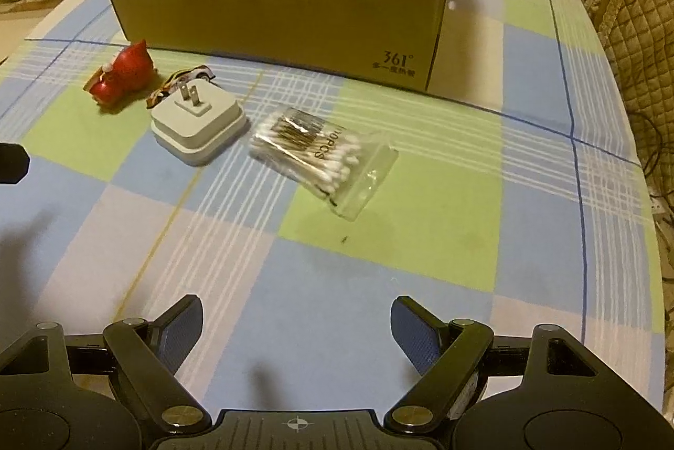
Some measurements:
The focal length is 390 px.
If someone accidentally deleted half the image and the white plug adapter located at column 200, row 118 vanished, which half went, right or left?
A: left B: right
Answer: A: left
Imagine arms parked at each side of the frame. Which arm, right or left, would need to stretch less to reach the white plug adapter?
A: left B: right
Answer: A: left
